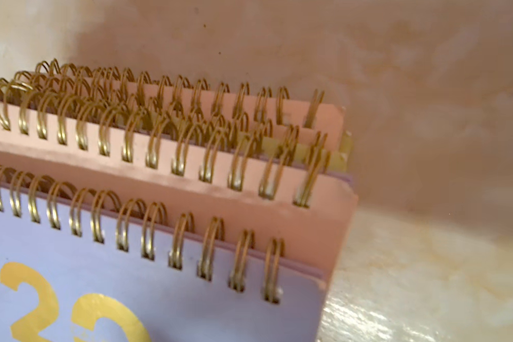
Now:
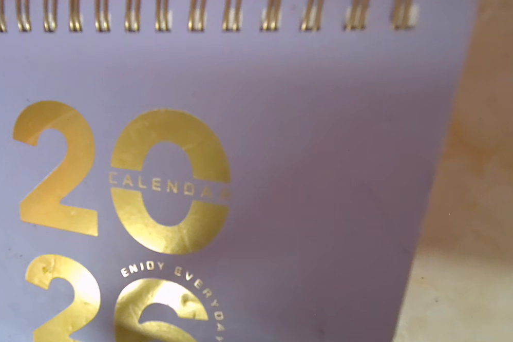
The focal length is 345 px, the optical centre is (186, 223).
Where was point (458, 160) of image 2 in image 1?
[425, 266]
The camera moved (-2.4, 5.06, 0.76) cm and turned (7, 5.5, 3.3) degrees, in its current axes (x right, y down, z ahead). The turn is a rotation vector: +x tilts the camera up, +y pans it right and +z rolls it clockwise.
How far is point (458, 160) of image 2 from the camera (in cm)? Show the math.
Match in image 1: (425, 266)
Lens distortion: small
Without the rotation = (425, 266) rotated by (-7, -5.5, -3.3) degrees = (386, 293)
Parallax in y = 293 − 160 = 133 px
Pixels from centre = 293 − 223 = 70 px
Depth = (focal length × move down − pixels from centre × move ahead) / parallax = (345 × 5.06 − 70 × 0.76) / 133 = (1745.7 − 53.2) / 133 = 1692.5 / 133 = 12.7 cm
